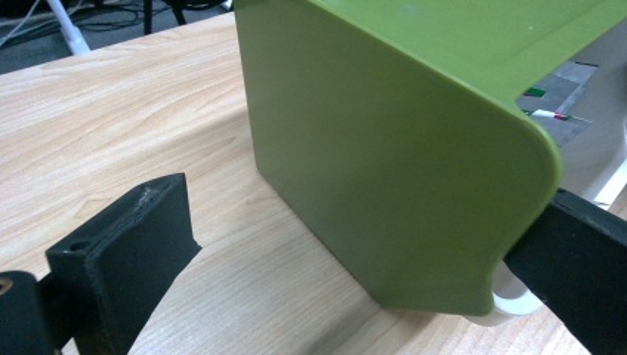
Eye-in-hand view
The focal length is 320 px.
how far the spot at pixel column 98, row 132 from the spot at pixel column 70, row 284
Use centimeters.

22.4 cm

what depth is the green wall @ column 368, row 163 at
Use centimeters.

11.4 cm

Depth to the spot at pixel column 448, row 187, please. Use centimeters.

8.9 cm

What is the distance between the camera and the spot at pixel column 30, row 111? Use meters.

0.250 m

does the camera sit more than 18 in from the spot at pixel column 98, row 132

No

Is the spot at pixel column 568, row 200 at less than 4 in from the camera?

Yes

